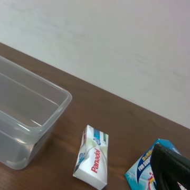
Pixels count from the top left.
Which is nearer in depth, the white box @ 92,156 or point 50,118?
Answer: Going with point 50,118.
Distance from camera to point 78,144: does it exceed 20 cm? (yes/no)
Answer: Yes.
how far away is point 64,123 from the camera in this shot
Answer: Estimated at 38.2 cm.
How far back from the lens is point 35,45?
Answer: 60.8 cm or so.
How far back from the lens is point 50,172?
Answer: Depth: 26.7 cm.
